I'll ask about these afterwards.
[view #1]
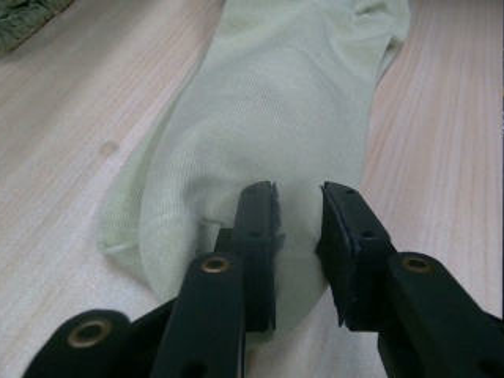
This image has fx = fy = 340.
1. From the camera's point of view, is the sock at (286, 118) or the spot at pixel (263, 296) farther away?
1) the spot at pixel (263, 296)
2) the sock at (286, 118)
2)
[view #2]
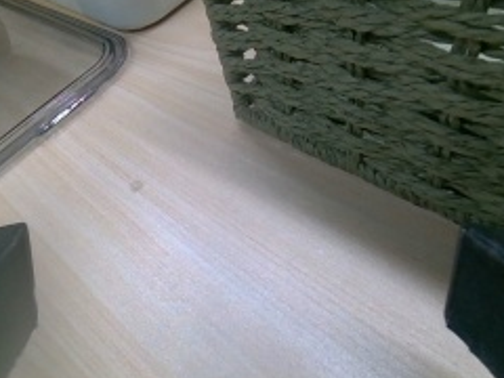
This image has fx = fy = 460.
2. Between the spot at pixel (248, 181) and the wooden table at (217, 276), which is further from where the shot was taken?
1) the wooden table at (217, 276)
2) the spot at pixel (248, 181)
2)
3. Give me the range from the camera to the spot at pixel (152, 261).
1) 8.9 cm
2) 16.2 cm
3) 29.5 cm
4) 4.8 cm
2)
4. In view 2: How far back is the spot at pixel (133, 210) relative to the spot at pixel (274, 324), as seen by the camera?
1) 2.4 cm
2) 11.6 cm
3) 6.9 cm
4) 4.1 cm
4)
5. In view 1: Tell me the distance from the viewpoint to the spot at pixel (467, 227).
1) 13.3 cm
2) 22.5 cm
1)
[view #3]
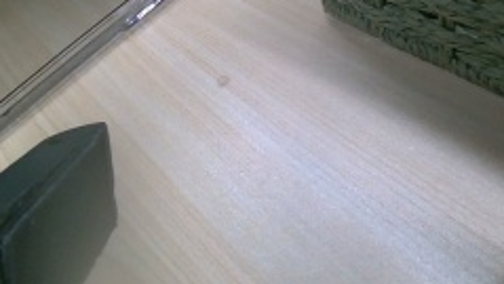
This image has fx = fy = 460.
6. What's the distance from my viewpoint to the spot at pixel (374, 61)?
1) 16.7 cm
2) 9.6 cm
1)
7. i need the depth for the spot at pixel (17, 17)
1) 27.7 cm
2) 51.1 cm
1)
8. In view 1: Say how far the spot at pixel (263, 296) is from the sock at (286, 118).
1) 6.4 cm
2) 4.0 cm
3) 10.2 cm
1)
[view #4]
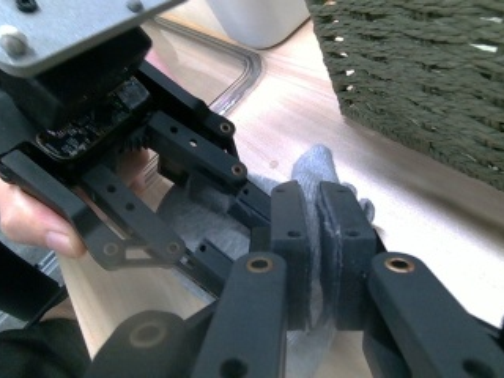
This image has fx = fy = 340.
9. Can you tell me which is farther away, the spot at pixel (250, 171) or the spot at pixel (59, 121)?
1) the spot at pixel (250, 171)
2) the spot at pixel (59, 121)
1)
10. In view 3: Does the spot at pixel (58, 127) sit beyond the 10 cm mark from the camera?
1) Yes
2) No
1)
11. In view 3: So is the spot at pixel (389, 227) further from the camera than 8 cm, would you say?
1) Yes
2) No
1)
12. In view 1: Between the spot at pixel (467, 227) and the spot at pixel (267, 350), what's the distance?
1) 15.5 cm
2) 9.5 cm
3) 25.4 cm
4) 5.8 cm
2)
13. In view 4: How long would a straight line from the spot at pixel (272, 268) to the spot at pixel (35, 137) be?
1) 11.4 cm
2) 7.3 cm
1)
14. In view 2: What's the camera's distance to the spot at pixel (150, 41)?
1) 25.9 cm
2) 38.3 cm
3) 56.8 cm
1)
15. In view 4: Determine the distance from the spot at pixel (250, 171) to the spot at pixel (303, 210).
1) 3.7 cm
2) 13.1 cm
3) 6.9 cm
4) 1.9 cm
2)
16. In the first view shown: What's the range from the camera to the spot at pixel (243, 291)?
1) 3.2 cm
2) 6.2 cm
2)
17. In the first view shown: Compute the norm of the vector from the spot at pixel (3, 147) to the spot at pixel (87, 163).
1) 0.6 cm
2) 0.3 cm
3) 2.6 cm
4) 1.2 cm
3)
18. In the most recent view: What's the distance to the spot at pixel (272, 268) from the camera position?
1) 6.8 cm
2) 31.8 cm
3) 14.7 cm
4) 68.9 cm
1)
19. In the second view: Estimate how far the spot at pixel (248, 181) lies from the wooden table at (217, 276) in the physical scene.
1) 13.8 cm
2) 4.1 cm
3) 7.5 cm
2)
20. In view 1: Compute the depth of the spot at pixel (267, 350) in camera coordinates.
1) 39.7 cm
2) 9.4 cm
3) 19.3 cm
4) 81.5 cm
2)
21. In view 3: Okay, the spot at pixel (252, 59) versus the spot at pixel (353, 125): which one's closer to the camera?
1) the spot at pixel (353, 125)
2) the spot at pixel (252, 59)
1)
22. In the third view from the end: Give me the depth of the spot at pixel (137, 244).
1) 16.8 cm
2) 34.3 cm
1)
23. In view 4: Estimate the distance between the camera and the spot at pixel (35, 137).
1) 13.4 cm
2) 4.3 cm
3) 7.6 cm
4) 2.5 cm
1)
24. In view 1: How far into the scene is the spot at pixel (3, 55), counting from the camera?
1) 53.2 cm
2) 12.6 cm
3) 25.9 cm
2)
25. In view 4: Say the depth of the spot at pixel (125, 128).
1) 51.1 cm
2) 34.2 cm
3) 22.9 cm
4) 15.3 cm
4)
